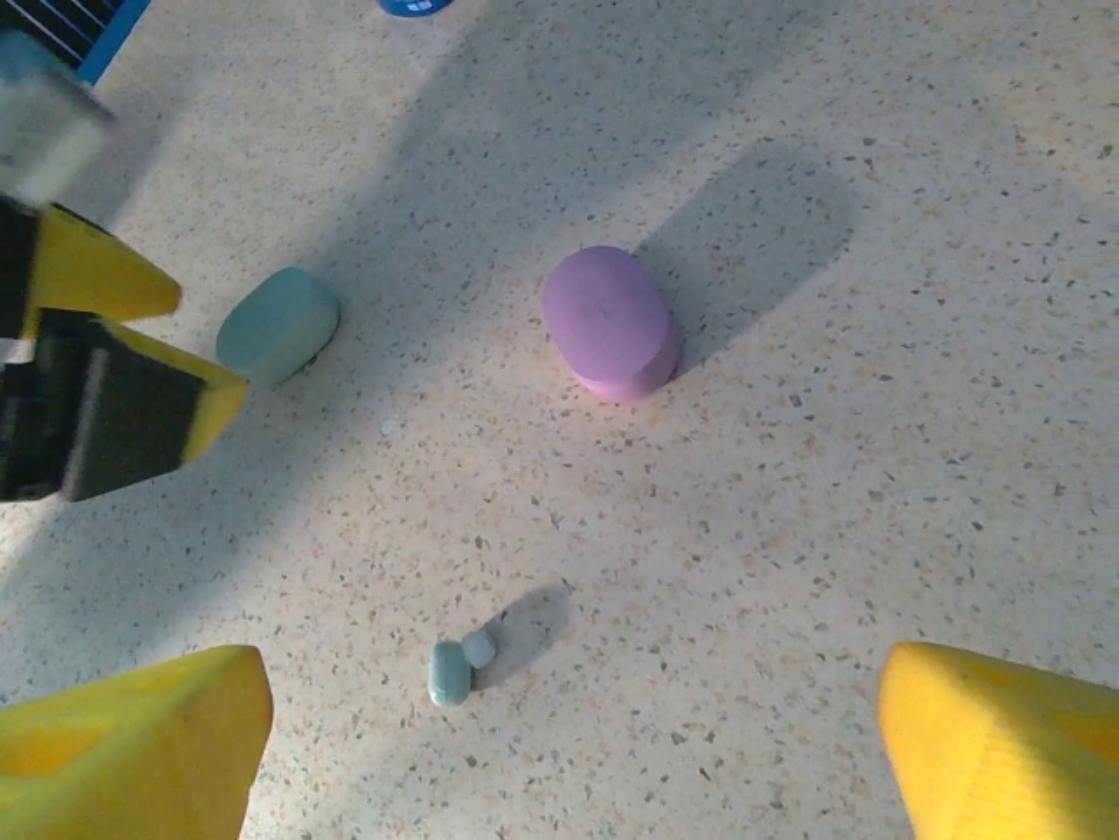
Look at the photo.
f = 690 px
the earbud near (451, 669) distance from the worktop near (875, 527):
14 cm.
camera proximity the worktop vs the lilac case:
The worktop.
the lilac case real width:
4 cm.
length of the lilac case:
6 cm.
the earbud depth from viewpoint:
23 cm.
